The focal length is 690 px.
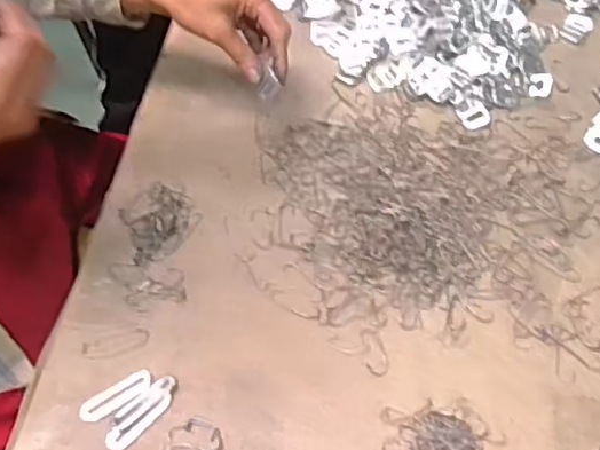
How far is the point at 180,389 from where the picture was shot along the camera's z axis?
53.9 cm

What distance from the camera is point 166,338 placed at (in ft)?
1.850

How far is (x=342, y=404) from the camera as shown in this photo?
0.520 meters

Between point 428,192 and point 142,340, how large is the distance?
0.269 m

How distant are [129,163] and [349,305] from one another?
252mm

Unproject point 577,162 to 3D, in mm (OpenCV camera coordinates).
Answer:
(254, -58, 614)

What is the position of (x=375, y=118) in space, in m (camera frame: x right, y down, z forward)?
(0.073, -0.103, 0.662)

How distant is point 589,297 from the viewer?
54.0 centimetres

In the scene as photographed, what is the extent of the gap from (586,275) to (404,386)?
17.8 centimetres

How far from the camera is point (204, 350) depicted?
21.80 inches

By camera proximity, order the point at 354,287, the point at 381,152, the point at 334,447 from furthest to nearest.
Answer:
the point at 381,152 > the point at 354,287 > the point at 334,447

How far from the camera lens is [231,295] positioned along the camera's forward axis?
1.891 feet

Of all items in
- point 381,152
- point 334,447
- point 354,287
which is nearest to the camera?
point 334,447

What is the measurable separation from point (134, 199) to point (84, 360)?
0.490 feet

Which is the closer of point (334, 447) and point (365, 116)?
point (334, 447)

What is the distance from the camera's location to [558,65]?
0.674 metres

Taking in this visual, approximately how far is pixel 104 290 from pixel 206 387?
4.88 inches

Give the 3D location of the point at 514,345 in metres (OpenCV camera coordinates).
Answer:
(0.167, 0.093, 0.529)

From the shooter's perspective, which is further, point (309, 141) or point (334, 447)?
point (309, 141)

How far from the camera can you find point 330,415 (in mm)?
516

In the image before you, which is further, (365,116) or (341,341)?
(365,116)

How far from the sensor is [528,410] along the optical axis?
0.500 meters

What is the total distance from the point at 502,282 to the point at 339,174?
17.4 cm
